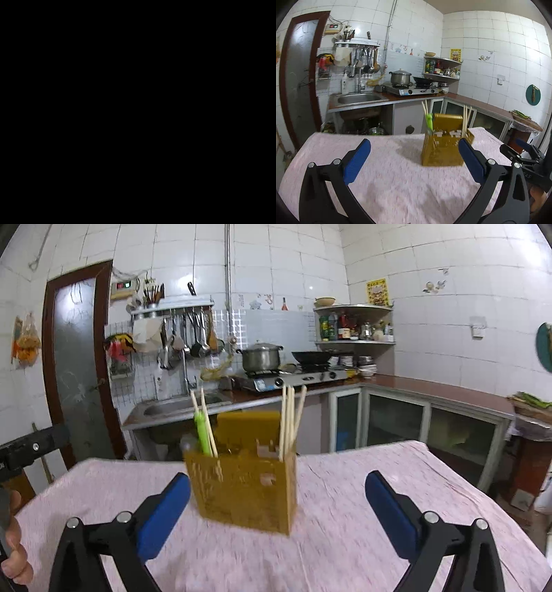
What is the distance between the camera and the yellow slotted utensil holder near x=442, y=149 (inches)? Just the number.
11.9
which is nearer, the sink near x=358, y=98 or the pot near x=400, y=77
sink
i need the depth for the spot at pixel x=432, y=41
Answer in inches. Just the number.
72.8
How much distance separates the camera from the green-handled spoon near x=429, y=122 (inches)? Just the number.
12.6
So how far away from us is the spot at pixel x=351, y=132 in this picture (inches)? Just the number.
46.9
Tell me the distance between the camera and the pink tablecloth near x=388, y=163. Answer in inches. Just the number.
12.3
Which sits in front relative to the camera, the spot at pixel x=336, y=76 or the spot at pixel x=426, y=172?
spot at pixel x=426, y=172
